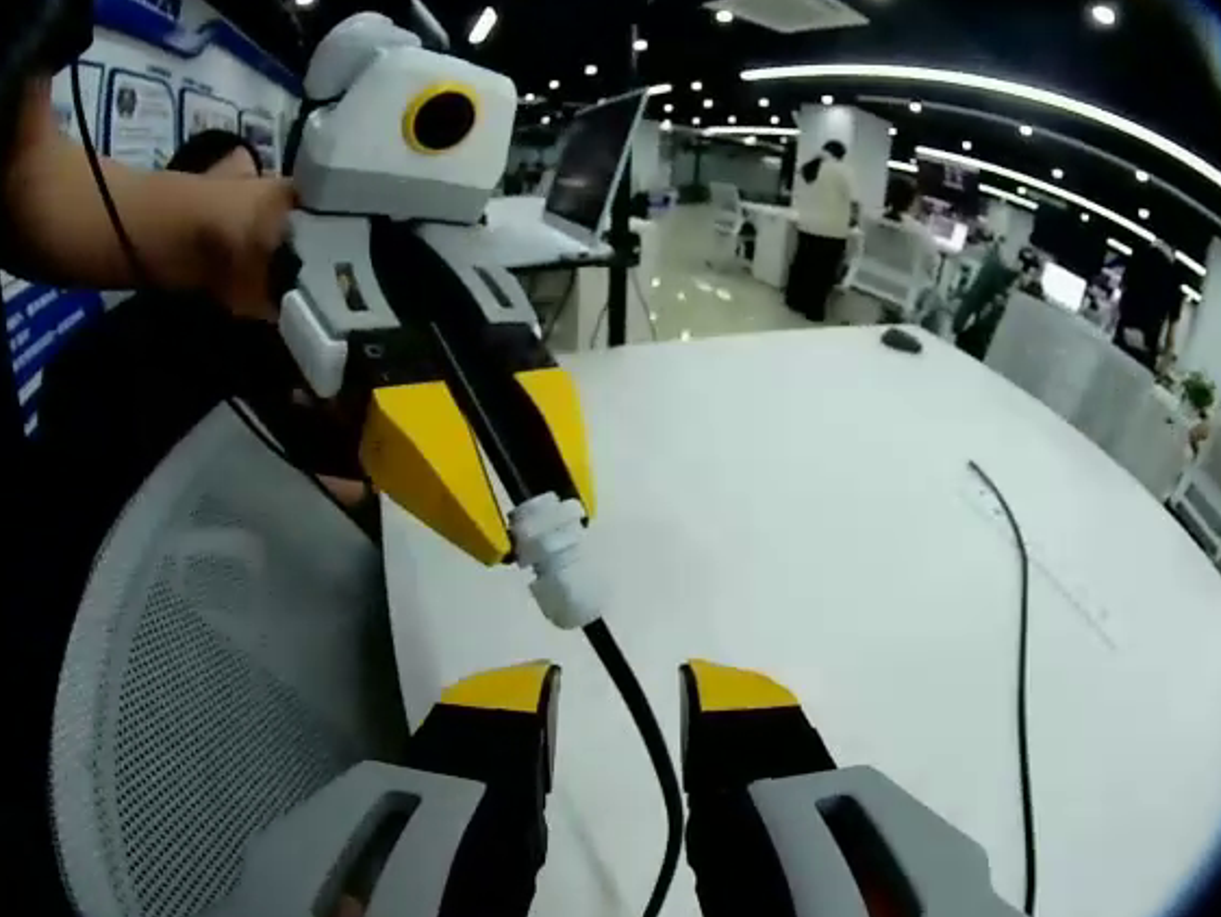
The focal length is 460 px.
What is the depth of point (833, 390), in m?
0.612
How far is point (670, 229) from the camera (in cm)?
509.8
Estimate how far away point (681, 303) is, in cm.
352.8
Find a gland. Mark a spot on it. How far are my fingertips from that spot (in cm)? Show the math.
Where the fingertips would meet: pixel (614, 653), depth ≈ 12.5 cm
Gland: pixel (548, 550), depth ≈ 10.4 cm
Forward = object depth - fingertip depth = 10.4 - 12.5 = -2.1 cm
Right of the fingertips ≈ -1.6 cm
Down from the fingertips ≈ -3.7 cm
Total distance = sqrt(forward^2 + right^2 + down^2) = sqrt((-2.1)^2 + (-1.6)^2 + (-3.7)^2) = 4.5 cm
